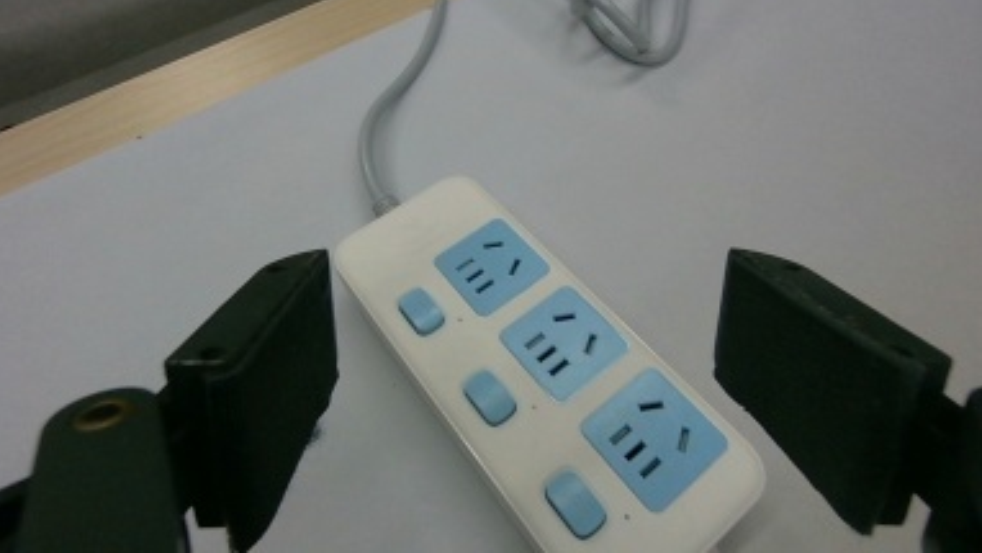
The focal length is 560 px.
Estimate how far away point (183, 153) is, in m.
0.316
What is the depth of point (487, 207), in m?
0.236
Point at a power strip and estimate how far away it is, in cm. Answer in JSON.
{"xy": [620, 469], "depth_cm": 17.0}
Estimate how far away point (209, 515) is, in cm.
7.1
